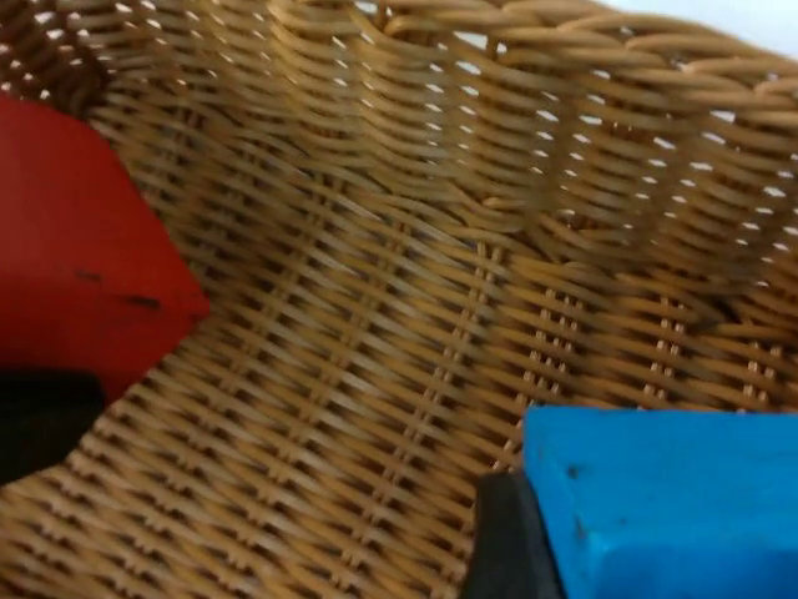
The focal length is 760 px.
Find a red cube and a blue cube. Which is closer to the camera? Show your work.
Red cube: pixel (80, 280), depth ~ 12.4 cm
Blue cube: pixel (673, 501), depth ~ 8.9 cm
Comparison: 8.9 < 12.4
Closer to the camera: blue cube
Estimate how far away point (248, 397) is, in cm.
19.5
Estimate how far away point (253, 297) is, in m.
0.202
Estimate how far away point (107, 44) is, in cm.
21.4
